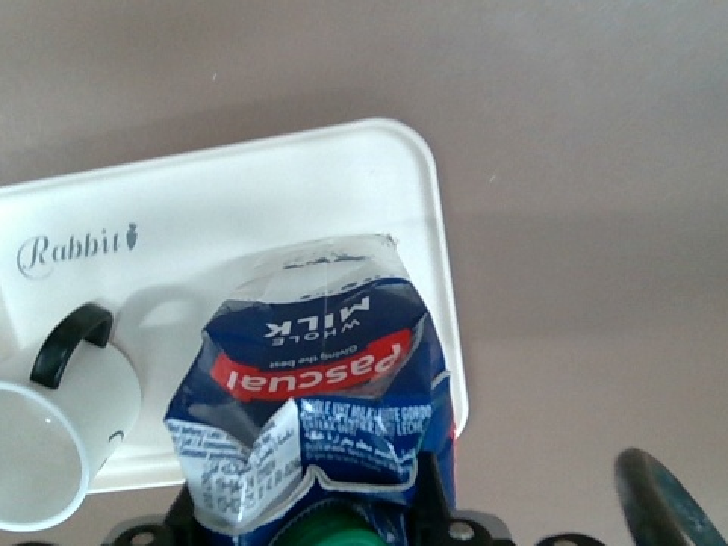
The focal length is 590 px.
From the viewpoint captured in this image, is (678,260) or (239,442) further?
(678,260)

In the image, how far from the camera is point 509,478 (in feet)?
1.34

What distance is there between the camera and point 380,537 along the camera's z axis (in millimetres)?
134

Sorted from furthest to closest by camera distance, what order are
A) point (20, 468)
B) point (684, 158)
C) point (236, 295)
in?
point (20, 468), point (684, 158), point (236, 295)

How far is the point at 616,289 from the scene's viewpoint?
14.41 inches

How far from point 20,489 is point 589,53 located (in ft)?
1.38

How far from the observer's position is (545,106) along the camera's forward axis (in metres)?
0.34

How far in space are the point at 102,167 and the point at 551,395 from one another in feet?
1.06

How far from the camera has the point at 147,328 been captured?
15.14 inches

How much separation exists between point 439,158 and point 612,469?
0.24 metres

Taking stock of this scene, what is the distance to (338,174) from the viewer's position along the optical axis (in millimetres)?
349

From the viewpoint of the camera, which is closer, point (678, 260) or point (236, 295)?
point (236, 295)

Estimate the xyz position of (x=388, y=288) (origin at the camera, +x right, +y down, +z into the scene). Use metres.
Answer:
(0.008, 0.005, 0.206)

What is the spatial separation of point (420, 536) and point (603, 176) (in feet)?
0.93

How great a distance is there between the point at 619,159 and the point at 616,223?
0.125 ft

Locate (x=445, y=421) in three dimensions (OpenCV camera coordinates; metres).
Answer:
(0.021, 0.038, 0.149)

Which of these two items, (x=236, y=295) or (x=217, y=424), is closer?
(x=217, y=424)

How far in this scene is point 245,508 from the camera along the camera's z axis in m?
0.12

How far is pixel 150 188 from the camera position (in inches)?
14.10

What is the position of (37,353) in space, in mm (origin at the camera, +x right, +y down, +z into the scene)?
(-191, 47, 337)

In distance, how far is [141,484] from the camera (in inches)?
16.47

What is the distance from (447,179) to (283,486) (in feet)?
0.83

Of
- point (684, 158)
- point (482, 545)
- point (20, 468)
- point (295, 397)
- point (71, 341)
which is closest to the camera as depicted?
point (482, 545)
